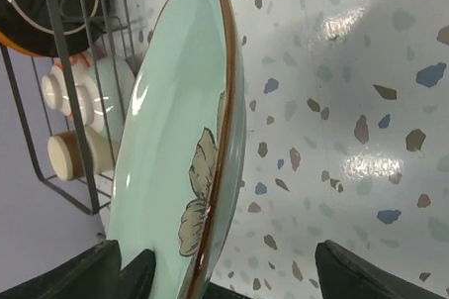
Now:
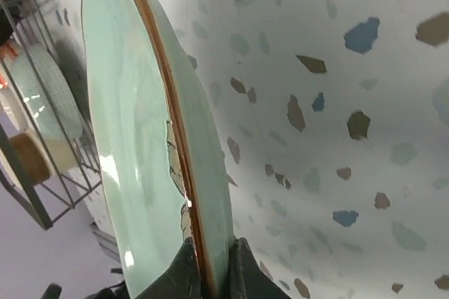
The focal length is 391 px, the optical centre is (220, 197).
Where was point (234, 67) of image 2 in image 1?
[314, 90]
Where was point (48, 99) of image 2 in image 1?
[120, 101]
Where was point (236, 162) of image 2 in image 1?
[294, 169]
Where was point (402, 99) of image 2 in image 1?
out of view
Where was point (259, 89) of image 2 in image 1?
[333, 109]
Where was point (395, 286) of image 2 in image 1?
[422, 275]
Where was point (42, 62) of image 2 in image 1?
[120, 69]
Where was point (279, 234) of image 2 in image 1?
[320, 233]
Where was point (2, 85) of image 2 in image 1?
hidden
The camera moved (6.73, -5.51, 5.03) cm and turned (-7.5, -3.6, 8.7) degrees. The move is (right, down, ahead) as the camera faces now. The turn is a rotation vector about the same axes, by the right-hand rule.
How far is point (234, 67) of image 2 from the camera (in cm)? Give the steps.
In image 1: (314, 90)
Lens distortion: small
Corrected for the turn = (314, 90) rotated by (7.5, 3.6, -8.7) degrees = (323, 14)
Shift in x = 323 − 234 = 89 px
Pixels from centre = 323 − 220 = 103 px
Depth = (focal length × move right − pixels from centre × move ahead) / shift = (391 × 6.73 − 103 × 5.03) / 89 = (2631.43 − 518.09) / 89 = 2113.34 / 89 = 23.7 cm
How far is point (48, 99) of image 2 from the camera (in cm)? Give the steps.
In image 1: (120, 101)
Lens distortion: small
Corrected for the turn = (120, 101) rotated by (7.5, 3.6, -8.7) degrees = (125, 62)
Shift in x = 125 − 48 = 77 px
Pixels from centre = 125 − 220 = -95 px
Depth = (focal length × move right − pixels from centre × move ahead) / shift = (391 × 6.73 − (-95) × 5.03) / 77 = (2631.43 − (-477.85)) / 77 = 3109.28 / 77 = 40.4 cm
